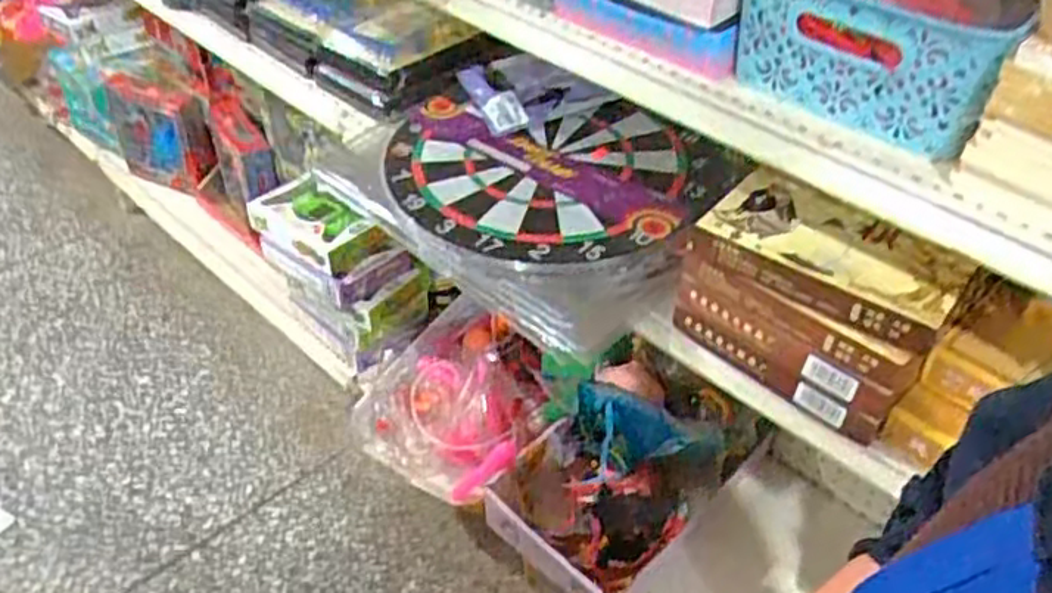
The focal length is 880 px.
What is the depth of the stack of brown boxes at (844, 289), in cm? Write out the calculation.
Endpoints: (692, 230), (928, 354)
Actual span ≈ 22.4 cm
Span in pixels = √((928 − 692)² + (354 − 230)²) = 267 px
Depth = focal length × actual span ÷ span in pixels = 880 × 22.4 ÷ 267 = 73.8 cm
